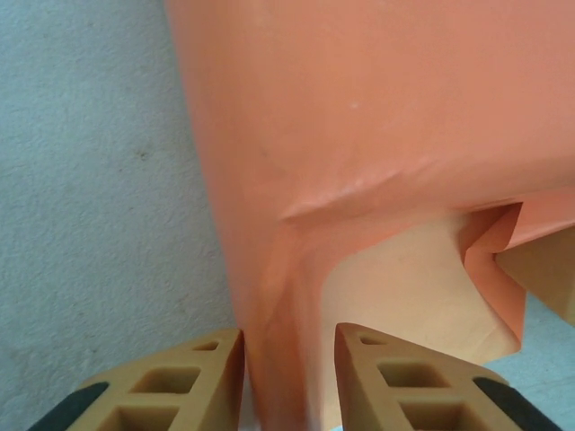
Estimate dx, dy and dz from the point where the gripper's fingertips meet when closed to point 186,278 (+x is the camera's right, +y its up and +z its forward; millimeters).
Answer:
(-30, 14, 12)

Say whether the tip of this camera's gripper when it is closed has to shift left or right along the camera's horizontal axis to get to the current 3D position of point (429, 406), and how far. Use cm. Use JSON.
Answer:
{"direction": "right", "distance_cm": 2.4}

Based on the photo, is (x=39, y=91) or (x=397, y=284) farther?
(x=397, y=284)

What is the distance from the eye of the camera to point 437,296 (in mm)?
131

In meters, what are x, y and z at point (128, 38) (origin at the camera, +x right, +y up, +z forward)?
(-0.048, 0.055, 0.108)

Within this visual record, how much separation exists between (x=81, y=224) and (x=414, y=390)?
9.3cm

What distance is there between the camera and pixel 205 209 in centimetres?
11.0

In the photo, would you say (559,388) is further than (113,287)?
Yes

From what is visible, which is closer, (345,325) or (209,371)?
(209,371)

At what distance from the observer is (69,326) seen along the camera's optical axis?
95mm

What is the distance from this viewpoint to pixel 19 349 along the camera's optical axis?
9.1cm

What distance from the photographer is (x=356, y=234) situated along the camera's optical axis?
0.117 metres

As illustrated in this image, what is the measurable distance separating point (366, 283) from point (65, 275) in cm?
9.4

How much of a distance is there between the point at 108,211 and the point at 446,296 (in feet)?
0.398

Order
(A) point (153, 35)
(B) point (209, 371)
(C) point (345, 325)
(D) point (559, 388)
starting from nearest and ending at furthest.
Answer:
(B) point (209, 371), (C) point (345, 325), (A) point (153, 35), (D) point (559, 388)

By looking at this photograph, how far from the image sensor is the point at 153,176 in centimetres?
10.6

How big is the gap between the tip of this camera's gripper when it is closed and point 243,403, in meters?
0.030

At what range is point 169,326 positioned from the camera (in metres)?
0.103

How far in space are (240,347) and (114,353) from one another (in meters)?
0.039

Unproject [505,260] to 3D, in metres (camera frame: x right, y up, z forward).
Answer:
(0.085, -0.018, 0.134)

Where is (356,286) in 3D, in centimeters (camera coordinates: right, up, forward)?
(2.5, -2.5, 12.1)

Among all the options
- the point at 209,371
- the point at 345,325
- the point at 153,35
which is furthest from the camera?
the point at 153,35

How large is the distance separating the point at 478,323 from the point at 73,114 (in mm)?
159

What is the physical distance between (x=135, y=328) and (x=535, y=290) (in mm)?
134

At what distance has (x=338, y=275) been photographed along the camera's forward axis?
11.9 centimetres

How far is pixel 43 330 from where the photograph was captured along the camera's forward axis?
9.3 cm

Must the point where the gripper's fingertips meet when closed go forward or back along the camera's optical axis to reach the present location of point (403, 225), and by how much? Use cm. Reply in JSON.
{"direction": "forward", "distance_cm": 2.9}
